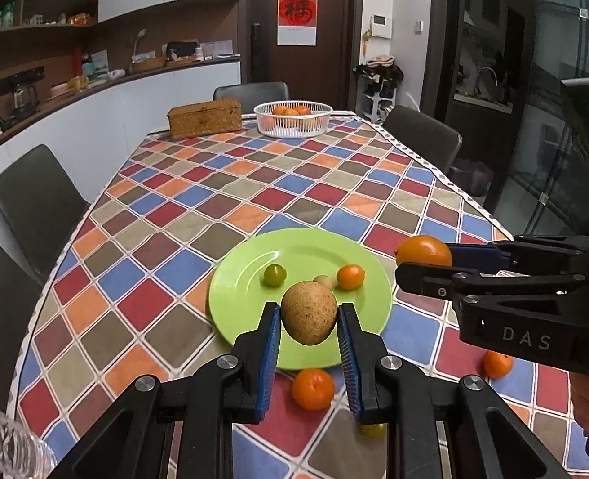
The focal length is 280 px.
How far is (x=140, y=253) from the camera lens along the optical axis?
0.408 meters

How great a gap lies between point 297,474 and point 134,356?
220mm

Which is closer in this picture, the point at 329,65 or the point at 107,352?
the point at 107,352

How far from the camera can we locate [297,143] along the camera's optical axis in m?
0.780

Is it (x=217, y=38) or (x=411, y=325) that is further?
(x=217, y=38)

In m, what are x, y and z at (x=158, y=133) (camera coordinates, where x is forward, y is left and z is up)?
(0.955, 0.549, 0.420)

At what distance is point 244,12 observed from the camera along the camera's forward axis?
1547 mm

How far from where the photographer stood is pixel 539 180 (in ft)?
3.174

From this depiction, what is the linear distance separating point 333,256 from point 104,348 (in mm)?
337

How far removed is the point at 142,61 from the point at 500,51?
133.40 inches

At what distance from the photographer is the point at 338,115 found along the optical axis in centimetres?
108.9

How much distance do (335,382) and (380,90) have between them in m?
2.201

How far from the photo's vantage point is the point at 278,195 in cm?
54.0

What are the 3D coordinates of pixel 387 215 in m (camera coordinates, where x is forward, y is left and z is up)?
(0.490, -0.171, 0.045)

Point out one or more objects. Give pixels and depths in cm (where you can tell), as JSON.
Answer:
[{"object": "white basket", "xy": [293, 126], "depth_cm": 82.2}, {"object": "small beige fruit", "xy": [323, 281]}, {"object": "green plate", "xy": [245, 286], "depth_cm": 34.7}, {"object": "mandarin", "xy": [313, 389], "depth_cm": 21.8}, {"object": "wicker box", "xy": [205, 118], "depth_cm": 84.4}, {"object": "green fruit", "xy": [275, 275], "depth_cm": 34.3}]

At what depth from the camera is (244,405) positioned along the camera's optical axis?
0.063m

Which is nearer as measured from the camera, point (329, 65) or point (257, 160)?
point (257, 160)

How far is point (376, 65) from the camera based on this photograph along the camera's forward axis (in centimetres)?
181.6
